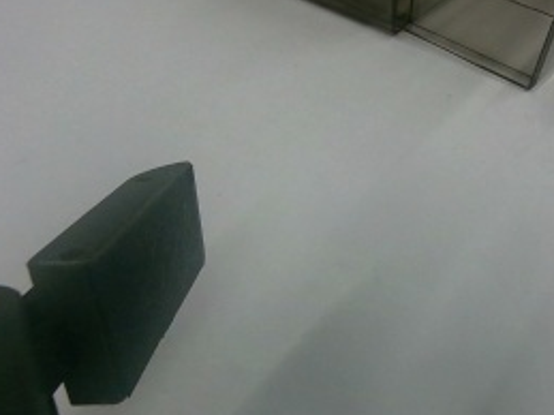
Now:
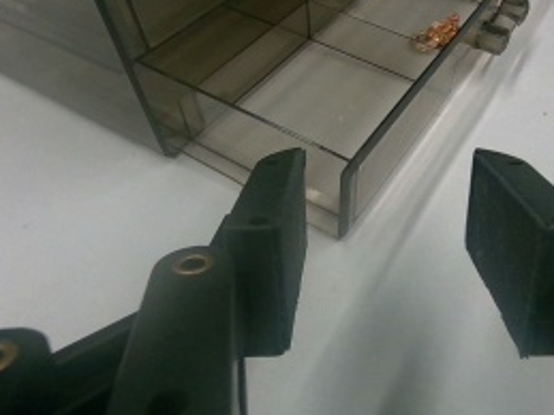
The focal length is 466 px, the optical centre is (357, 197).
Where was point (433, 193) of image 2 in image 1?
out of view
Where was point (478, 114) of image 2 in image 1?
out of view
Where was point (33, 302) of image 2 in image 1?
[311, 106]
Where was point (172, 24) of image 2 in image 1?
out of view
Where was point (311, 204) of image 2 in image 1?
[504, 68]
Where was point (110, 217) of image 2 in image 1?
[354, 66]
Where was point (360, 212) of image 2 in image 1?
[544, 76]
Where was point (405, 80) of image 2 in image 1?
out of view
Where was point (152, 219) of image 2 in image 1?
[385, 69]
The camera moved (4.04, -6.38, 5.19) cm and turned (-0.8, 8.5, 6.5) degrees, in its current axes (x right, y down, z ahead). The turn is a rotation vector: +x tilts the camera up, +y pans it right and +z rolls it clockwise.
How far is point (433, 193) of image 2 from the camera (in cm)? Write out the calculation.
Same point in image 1: out of view, so can't triangulate
Depth by eye ≈ 15.2 cm
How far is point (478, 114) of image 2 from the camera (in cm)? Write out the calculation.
Same point in image 1: out of view, so can't triangulate
Depth by eye ≈ 17.7 cm
